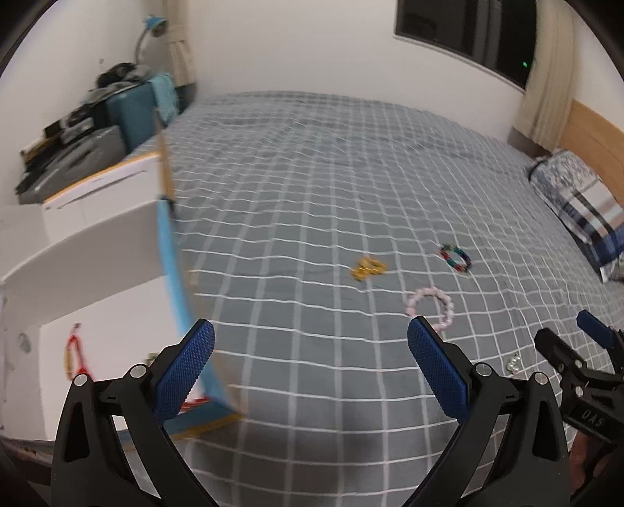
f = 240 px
Input: Can you tell how much farther the camera is from the spot at pixel (230, 126) than from the spot at pixel (334, 237) in cm? Leave out the unit.
Output: 39
Input: Depth of the spot at pixel (417, 216) from the viewer in cm? Leave out the unit.
Output: 45
Input: closest to cam between the spot at pixel (491, 172) and the spot at pixel (321, 185)?
Output: spot at pixel (321, 185)
